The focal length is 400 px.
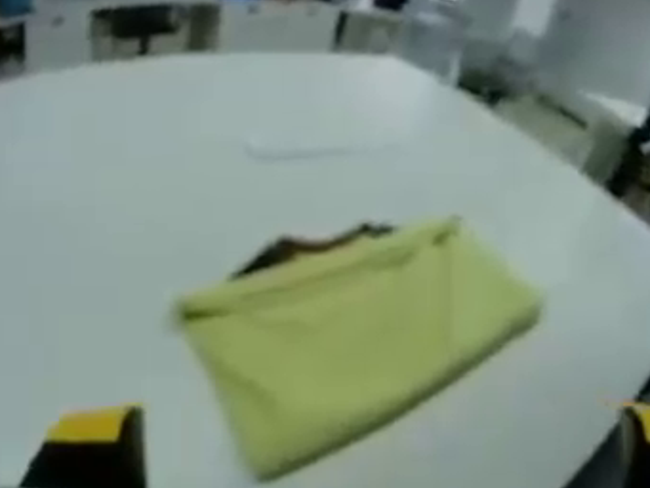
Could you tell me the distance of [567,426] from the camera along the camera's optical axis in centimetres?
31.6

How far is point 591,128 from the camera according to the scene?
2.00 m

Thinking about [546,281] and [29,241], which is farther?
[546,281]

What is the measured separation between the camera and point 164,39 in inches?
110.86

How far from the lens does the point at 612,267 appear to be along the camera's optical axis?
54.1cm

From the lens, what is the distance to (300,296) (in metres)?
0.40

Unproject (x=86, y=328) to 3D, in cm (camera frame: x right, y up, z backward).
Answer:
(-22.6, -7.7, -32.7)

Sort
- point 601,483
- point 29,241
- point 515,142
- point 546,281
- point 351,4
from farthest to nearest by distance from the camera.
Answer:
1. point 351,4
2. point 515,142
3. point 546,281
4. point 29,241
5. point 601,483

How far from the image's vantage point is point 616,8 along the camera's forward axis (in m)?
3.18

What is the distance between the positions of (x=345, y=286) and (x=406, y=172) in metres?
0.31

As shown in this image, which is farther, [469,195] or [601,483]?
[469,195]

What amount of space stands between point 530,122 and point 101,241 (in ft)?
13.10

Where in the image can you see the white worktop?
(40, 216)

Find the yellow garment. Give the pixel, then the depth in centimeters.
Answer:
(359,332), 37.6 centimeters

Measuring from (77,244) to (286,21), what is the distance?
2312mm

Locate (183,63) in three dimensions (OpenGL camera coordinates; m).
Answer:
(-0.371, 0.452, -0.920)

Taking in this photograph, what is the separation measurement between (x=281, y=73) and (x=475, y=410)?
0.89m

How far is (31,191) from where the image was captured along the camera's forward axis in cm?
45.5

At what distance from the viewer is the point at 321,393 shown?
0.32 meters
